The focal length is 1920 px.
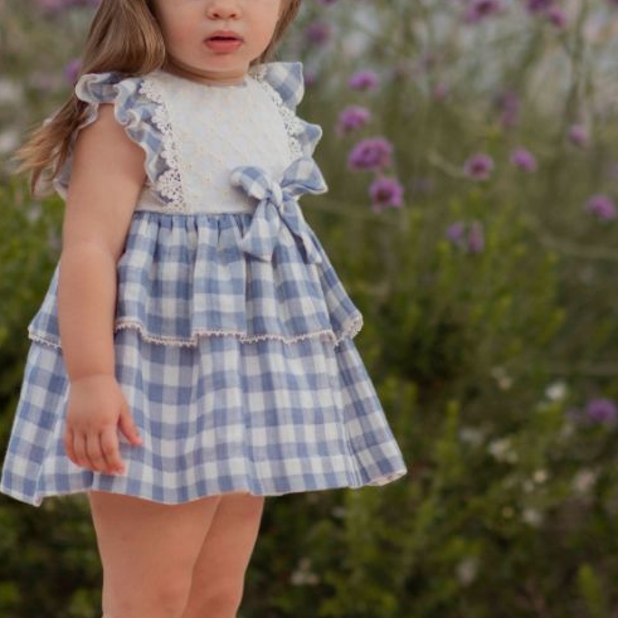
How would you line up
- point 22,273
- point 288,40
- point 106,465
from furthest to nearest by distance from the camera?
point 288,40 > point 22,273 > point 106,465

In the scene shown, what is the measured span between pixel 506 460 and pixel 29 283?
1105mm

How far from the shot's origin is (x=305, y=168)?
2.71 meters

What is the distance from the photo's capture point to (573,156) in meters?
5.32

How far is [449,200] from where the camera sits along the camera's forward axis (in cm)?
465

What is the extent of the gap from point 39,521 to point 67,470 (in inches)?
61.6

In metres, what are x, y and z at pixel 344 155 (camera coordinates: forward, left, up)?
(5.07, -0.09, 0.40)

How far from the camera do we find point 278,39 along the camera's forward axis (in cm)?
289

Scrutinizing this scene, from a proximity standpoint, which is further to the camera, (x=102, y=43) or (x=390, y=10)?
(x=390, y=10)

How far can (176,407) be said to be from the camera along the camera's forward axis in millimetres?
2542

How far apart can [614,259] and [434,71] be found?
27.3 inches

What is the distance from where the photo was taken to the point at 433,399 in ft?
14.1

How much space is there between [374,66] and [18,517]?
1971 mm

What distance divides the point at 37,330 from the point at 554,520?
2.08 m

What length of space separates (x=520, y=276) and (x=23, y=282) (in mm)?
1191

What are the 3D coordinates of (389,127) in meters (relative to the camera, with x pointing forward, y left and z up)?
(5.09, -0.21, 0.48)

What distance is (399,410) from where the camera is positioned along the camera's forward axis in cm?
411

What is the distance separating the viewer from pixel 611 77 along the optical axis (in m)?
5.71

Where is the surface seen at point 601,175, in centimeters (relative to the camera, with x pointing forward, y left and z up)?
(531, -81, 37)

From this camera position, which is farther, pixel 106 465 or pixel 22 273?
pixel 22 273

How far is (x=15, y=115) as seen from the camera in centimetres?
575

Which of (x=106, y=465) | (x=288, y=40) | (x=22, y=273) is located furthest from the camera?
(x=288, y=40)
